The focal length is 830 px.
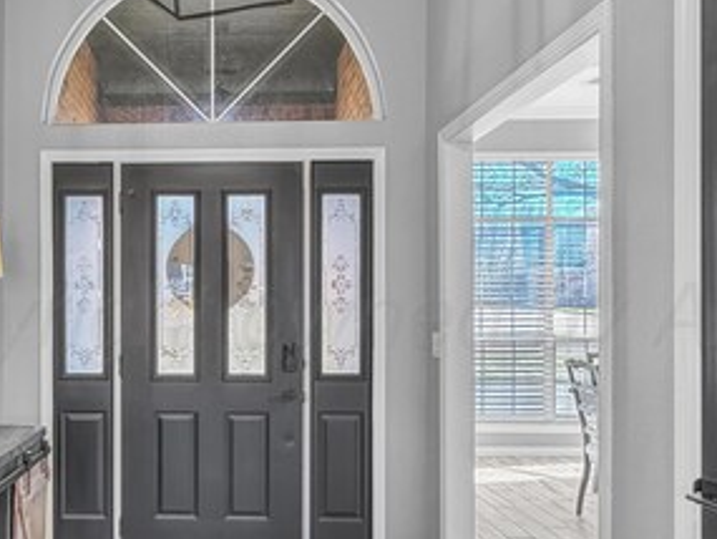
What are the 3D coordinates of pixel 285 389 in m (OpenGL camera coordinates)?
(-0.39, -0.63, -4.35)

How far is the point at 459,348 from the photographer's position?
163 inches

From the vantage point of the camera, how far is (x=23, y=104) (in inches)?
164

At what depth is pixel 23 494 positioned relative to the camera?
280cm

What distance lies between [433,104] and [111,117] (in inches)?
65.1

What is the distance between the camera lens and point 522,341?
26.1 feet

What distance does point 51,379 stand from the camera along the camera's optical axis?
4131mm

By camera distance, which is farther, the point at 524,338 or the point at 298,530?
the point at 524,338

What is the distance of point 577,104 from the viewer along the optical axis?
796cm

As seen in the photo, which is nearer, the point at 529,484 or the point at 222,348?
the point at 222,348

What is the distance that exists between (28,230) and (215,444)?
4.89ft

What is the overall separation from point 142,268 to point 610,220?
2.53m

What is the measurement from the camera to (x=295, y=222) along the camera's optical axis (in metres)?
4.40

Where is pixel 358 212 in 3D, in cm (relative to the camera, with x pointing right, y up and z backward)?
(-2, 29, -446)

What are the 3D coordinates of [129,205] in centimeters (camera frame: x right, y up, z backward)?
(-121, 34, -427)

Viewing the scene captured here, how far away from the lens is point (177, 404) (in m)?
4.27

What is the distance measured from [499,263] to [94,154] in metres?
4.60

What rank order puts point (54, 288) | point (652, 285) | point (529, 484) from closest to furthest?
1. point (652, 285)
2. point (54, 288)
3. point (529, 484)

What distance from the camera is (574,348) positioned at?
793 cm

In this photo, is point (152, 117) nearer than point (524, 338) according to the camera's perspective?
Yes

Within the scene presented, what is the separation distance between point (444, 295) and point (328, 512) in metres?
1.28

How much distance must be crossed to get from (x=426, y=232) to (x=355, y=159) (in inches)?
20.6

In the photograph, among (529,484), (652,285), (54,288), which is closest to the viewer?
(652,285)
